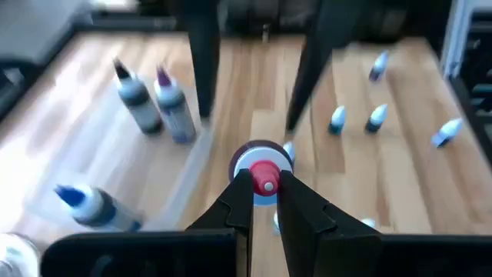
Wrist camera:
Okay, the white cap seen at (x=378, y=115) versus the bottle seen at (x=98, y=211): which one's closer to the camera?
bottle
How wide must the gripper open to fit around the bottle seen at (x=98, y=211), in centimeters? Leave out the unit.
3.4
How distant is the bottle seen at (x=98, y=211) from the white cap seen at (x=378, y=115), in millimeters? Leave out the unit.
354
